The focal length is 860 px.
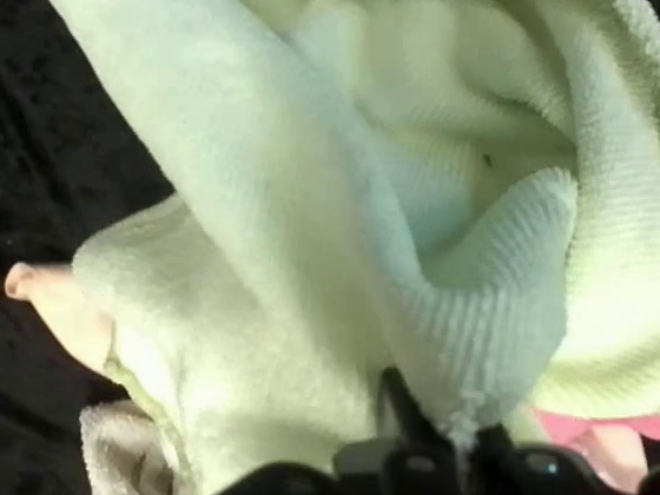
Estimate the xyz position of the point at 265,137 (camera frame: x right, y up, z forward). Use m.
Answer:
(-0.013, 0.022, 0.171)

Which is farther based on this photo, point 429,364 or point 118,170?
point 118,170

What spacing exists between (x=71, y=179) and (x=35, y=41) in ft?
0.193

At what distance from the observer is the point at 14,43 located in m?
0.339

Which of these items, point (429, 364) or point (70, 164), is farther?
point (70, 164)

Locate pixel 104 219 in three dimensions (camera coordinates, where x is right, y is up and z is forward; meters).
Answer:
(-0.099, 0.012, 0.375)

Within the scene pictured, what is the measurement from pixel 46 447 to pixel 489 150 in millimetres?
331

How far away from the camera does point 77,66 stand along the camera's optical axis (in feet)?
1.130

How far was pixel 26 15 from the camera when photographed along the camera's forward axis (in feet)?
1.098

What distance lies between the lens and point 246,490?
0.381ft

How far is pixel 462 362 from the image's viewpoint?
147mm

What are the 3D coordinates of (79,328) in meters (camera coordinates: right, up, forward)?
(-0.111, -0.036, 0.374)

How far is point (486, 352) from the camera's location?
0.148 metres

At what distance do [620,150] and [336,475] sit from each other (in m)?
0.086

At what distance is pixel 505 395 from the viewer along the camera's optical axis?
14.8cm

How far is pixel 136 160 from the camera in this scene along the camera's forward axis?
0.364m

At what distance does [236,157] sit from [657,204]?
0.082 m

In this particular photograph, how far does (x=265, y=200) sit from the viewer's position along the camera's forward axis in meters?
0.171

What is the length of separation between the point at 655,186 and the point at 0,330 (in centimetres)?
32.1
